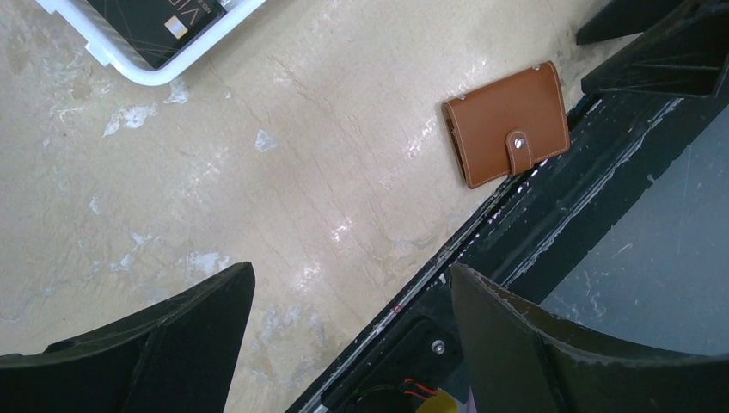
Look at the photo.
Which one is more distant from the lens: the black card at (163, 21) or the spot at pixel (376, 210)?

The spot at pixel (376, 210)

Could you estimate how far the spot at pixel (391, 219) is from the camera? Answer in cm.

32.8cm

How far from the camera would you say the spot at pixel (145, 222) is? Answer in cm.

28.3cm

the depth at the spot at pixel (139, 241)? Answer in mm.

285mm

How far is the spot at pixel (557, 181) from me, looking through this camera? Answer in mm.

351mm

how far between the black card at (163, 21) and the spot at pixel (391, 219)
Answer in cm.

21.7cm

